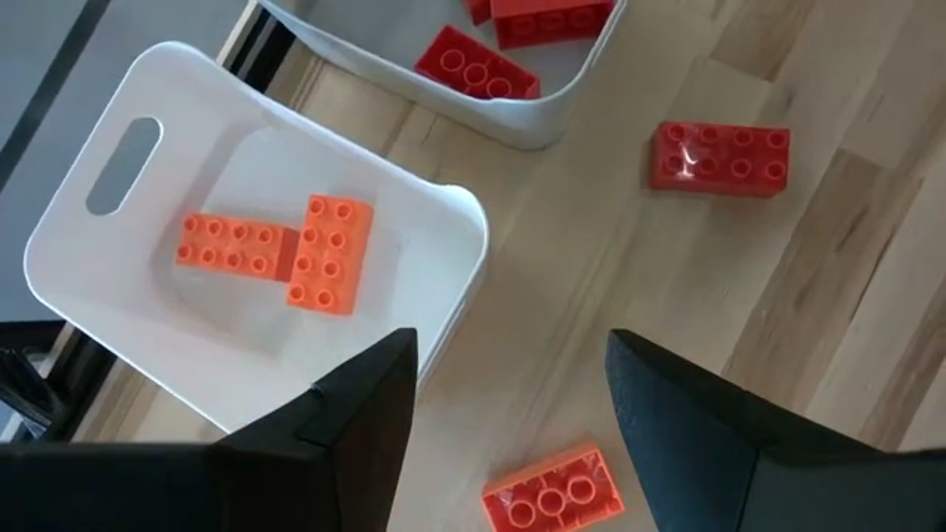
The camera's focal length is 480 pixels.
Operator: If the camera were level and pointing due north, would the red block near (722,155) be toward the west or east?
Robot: east
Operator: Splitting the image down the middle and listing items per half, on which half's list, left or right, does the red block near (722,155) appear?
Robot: right
